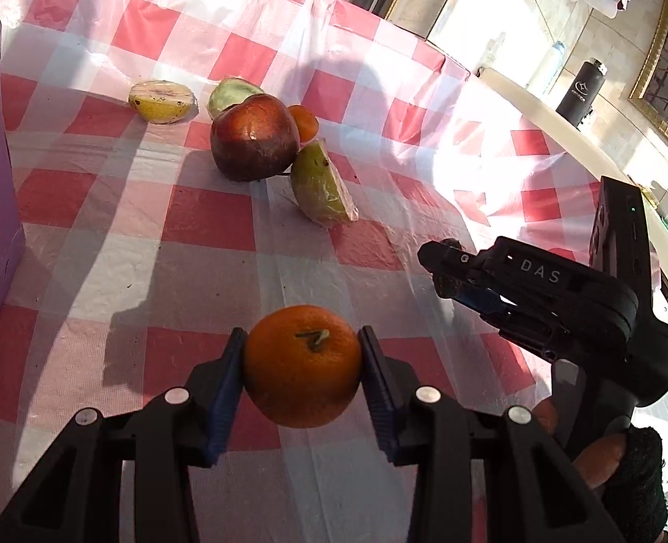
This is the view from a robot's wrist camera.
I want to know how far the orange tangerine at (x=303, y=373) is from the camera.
Approx. 9.0 cm

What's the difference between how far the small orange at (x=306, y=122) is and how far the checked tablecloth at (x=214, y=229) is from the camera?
Approx. 11.3 cm

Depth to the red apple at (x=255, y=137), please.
Approx. 18.2 cm

